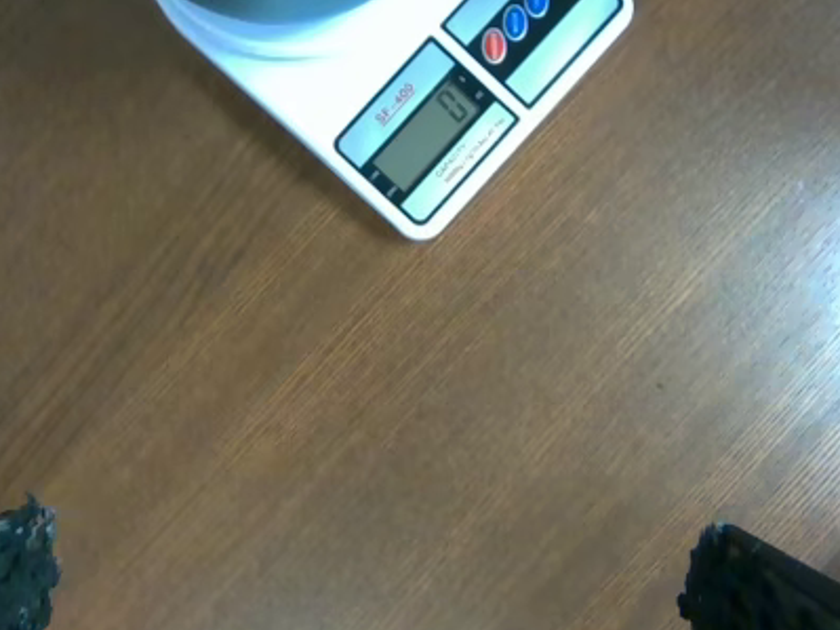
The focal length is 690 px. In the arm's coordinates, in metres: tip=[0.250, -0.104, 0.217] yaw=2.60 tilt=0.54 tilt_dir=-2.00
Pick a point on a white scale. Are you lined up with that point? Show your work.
White scale: at (411, 83)
Spot straight below the gripper: (413, 423)
Offset right in the image: about -0.001 m
Offset up in the image: about 0.155 m
Image right, in the arm's axes = (cos(yaw), sin(yaw)) = (cos(2.60), sin(2.60)) = (-0.857, 0.516)
Image up, in the arm's axes = (-sin(yaw), cos(yaw)) = (-0.516, -0.857)
Move = offset right * image right + offset up * image up = -0.001 * (-0.857, 0.516) + 0.155 * (-0.516, -0.857) = (-0.079, -0.133) m
Target = tip + move = (0.250, -0.104) + (-0.079, -0.133) = (0.171, -0.237) m
Distance to move = sqrt((-0.079)^2 + (-0.133)^2) = 0.155 m
Lined up (within 0.02 m)? 0.155 >= 0.02, so no
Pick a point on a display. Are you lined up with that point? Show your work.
Display: at (449, 112)
Spot straight below the gripper: (413, 423)
Offset right in the image: about 0.016 m
Offset up in the image: about 0.142 m
Image right, in the arm's axes = (cos(yaw), sin(yaw)) = (cos(2.60), sin(2.60)) = (-0.857, 0.516)
Image up, in the arm's axes = (-sin(yaw), cos(yaw)) = (-0.516, -0.857)
Move = offset right * image right + offset up * image up = 0.016 * (-0.857, 0.516) + 0.142 * (-0.516, -0.857) = (-0.087, -0.113) m
Target = tip + move = (0.250, -0.104) + (-0.087, -0.113) = (0.163, -0.217) m
Distance to move = sqrt((-0.087)^2 + (-0.113)^2) = 0.143 m
Lined up (within 0.02 m)? 0.143 >= 0.02, so no
